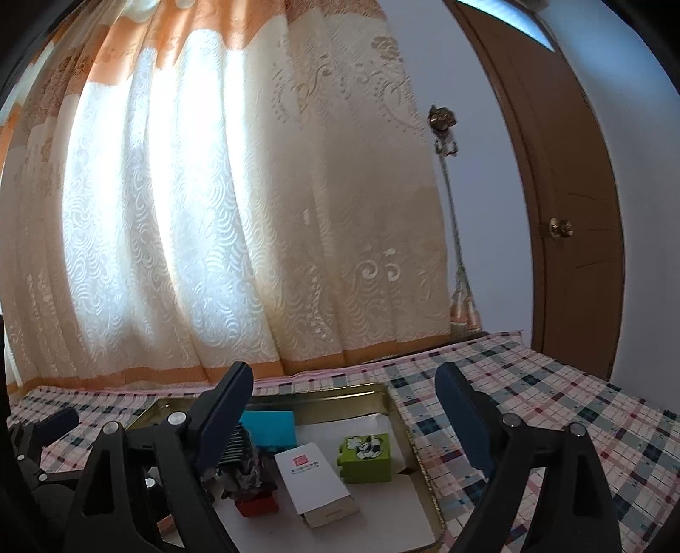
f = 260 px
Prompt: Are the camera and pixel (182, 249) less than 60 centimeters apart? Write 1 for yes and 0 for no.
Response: 1

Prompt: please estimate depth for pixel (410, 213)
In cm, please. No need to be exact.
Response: 40 centimeters.

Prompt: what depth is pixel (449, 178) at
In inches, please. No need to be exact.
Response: 19 inches.

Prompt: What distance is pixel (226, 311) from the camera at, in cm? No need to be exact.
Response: 38 centimeters.

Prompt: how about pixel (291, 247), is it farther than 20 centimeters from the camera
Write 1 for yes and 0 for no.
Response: 1

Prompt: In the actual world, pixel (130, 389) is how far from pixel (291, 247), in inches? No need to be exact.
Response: 17 inches.

